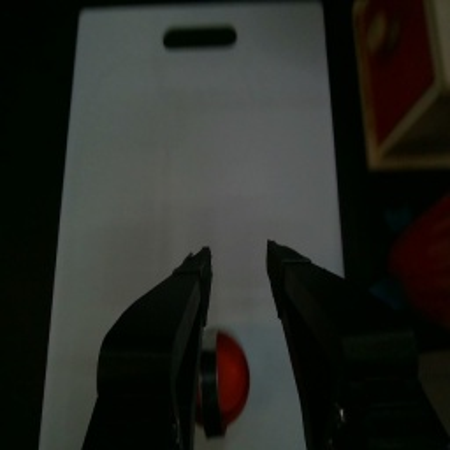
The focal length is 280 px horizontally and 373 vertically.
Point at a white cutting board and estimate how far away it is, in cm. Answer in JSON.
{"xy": [171, 155], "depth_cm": 27.7}
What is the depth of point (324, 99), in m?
0.28
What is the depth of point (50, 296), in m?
0.25
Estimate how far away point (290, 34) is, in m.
0.30
